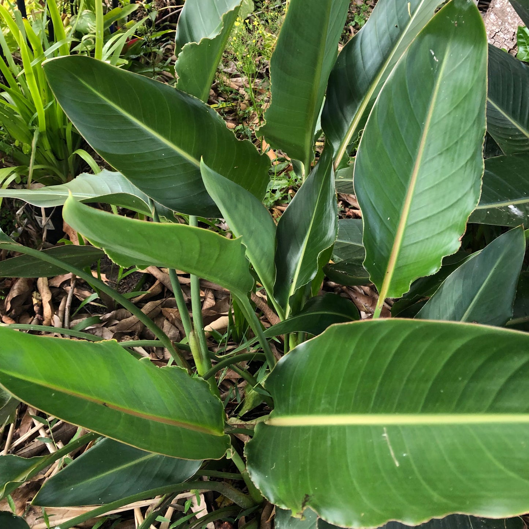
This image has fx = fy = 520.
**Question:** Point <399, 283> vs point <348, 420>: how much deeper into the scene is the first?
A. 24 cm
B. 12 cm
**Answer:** B. 12 cm

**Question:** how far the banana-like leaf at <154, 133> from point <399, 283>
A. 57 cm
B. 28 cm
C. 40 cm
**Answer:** C. 40 cm

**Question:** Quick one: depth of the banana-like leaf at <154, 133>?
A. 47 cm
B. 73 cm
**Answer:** B. 73 cm

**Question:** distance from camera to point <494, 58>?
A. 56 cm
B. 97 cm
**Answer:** B. 97 cm

